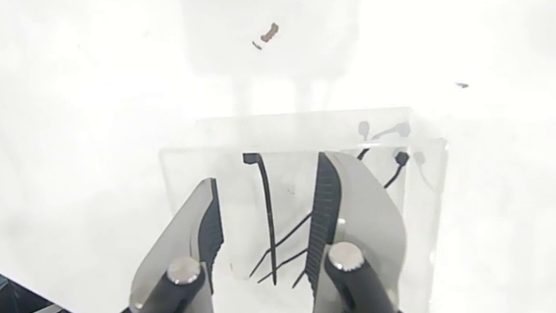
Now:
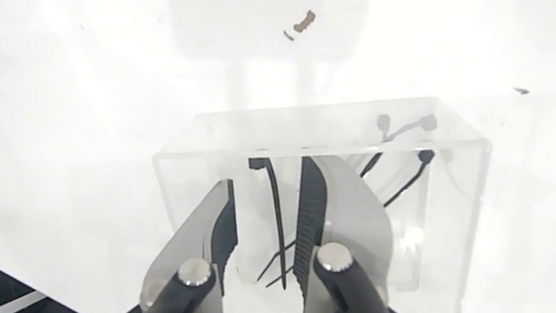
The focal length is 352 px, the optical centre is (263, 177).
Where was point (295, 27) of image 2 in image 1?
[262, 38]
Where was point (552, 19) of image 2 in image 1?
[486, 24]
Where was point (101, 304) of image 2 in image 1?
[101, 307]
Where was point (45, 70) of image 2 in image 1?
[49, 86]
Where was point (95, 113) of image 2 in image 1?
[93, 123]
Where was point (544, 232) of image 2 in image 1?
[505, 217]
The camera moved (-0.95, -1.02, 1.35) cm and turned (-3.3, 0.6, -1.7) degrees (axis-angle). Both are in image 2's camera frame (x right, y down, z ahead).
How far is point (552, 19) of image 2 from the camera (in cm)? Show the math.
Match in image 1: (486, 24)
Lens distortion: small
Corrected for the turn = (486, 24) rotated by (3.3, -0.6, 1.7) degrees = (492, 7)
Shift in x = 492 - 552 = -60 px
Pixels from centre = 492 - 263 = 229 px
Depth = (focal length * move right - pixels from centre * move ahead) / shift = (352 * (-0.95) - 229 * 1.35) / (-60) = (-334.4 - 309.15) / (-60) = -643.55 / (-60) = 10.7 cm
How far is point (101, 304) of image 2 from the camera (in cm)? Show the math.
Match in image 1: (101, 307)
Lens distortion: small
Corrected for the turn = (101, 307) rotated by (3.3, -0.6, 1.7) degrees = (96, 280)
Shift in y = 280 - 304 = -24 px
Pixels from centre = 280 - 177 = 103 px
Depth = (focal length * move down - pixels from centre * move ahead) / shift = (352 * (-1.02) - 103 * 1.35) / (-24) = (-359.04 - 139.05) / (-24) = -498.09 / (-24) = 20.8 cm
